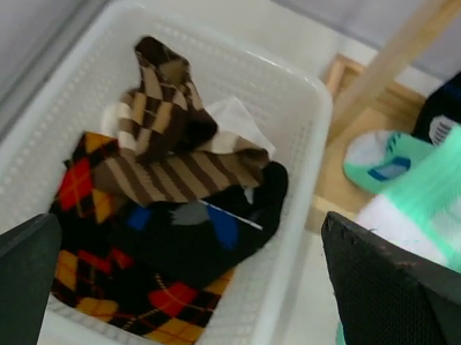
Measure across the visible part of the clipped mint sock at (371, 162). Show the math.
True size ≈ 8.6 cm
Edge pixels: (350, 179), (408, 135)
Apparent size = √((408 − 350)² + (179 − 135)²) = 73 px
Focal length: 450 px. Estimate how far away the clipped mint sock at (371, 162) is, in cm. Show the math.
Depth = focal length × true size ÷ apparent size = 450 × 8.6 ÷ 73 = 53.0 cm
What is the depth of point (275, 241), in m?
0.41
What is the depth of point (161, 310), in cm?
41.2
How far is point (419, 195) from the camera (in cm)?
21.0
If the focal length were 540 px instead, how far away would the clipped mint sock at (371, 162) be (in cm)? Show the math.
Depth = focal length × true size ÷ apparent size = 540 × 8.6 ÷ 73 = 63.6 cm
